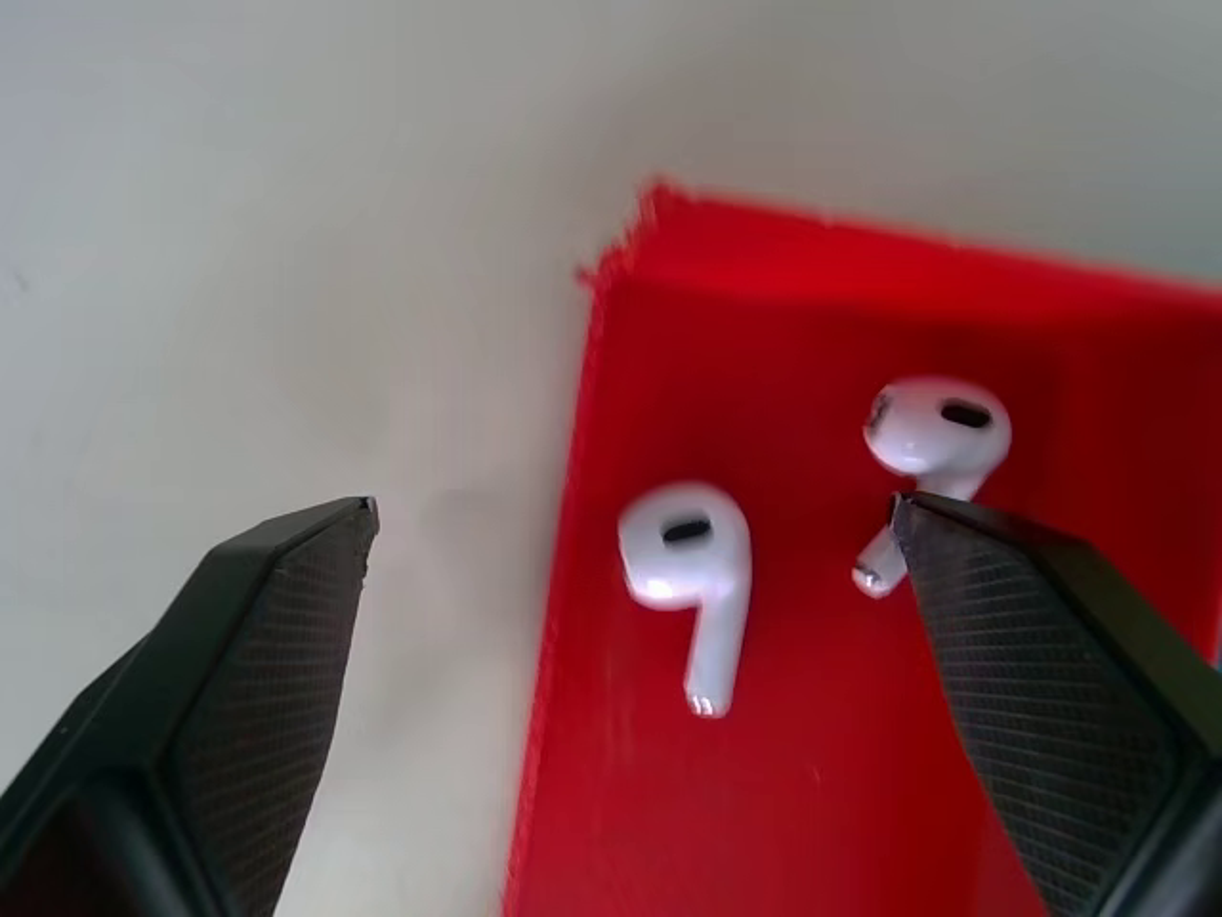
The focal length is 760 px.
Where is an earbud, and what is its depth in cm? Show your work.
Position in the image: (684, 543)
Edges: (676, 484), (709, 715)
Apparent size = √((709 - 676)² + (715 - 484)²) = 233 px
Physical size ≈ 3.4 cm
Distance = focal length × physical size / apparent size = 760 × 3.4 / 233 = 11.1 cm
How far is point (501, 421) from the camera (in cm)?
10.8
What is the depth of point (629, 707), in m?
0.113
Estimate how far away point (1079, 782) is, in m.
0.065
